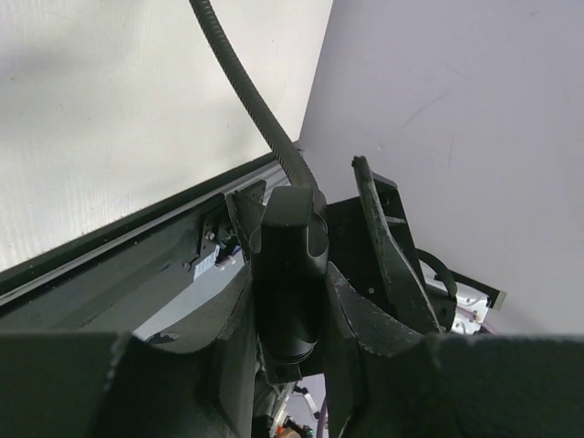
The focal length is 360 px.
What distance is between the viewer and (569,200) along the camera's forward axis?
2.213ft

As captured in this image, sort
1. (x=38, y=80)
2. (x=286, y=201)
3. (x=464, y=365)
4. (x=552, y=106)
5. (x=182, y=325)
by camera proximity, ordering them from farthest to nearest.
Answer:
1. (x=552, y=106)
2. (x=38, y=80)
3. (x=286, y=201)
4. (x=182, y=325)
5. (x=464, y=365)

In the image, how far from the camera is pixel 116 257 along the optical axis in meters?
0.361

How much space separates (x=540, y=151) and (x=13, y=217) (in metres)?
0.787

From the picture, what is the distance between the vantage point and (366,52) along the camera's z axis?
69.9 centimetres

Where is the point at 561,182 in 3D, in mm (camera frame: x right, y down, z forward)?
(505, -79, 669)

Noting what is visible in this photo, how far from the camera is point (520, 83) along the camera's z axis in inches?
24.90

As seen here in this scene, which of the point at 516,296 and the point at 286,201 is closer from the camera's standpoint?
the point at 286,201

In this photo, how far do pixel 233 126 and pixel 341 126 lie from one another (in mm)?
352

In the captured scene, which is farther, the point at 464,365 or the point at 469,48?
the point at 469,48

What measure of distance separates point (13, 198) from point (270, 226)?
9.14 inches

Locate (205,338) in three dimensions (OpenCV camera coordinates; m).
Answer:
(-0.017, 0.022, 0.070)

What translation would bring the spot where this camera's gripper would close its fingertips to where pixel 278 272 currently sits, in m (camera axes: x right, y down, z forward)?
(-0.003, -0.003, -0.042)

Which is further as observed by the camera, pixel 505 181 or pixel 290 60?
pixel 505 181

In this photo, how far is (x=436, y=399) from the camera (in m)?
0.034

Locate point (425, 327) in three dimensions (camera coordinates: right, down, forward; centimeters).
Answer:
(7.2, 5.6, 19.5)

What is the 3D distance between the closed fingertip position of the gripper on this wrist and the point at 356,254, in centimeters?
8.5

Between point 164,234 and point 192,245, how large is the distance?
78 millimetres

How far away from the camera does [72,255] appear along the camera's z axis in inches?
12.15

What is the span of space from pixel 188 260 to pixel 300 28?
39.7 cm

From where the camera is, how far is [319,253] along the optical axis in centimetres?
10.9

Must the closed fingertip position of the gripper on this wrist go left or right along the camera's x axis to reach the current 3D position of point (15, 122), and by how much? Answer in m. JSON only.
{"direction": "left", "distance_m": 0.174}

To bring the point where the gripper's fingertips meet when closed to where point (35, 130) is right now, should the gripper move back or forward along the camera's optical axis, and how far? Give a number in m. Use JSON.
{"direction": "forward", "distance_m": 0.087}

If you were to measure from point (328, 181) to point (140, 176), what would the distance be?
0.533 metres

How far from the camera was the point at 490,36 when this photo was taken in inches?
24.53

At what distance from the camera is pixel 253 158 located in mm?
585

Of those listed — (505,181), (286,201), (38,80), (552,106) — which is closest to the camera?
(286,201)
